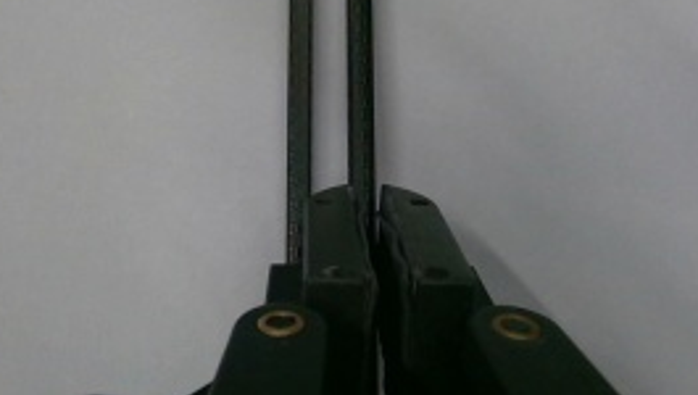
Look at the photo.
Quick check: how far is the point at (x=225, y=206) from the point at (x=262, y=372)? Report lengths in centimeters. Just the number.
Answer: 6.2
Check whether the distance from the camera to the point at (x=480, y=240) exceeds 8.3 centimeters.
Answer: yep
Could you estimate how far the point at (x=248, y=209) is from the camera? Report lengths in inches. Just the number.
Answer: 4.6
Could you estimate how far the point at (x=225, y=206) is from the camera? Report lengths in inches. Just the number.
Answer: 4.7
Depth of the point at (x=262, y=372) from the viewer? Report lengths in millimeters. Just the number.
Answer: 60
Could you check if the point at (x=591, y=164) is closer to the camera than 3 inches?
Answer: nope
